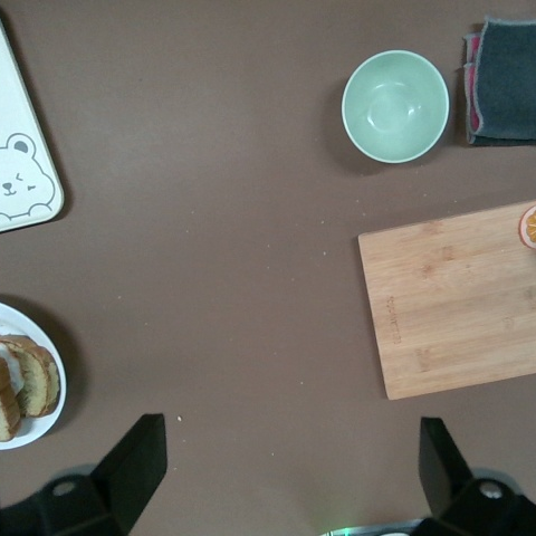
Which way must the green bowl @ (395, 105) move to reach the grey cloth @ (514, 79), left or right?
right
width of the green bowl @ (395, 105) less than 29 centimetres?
yes
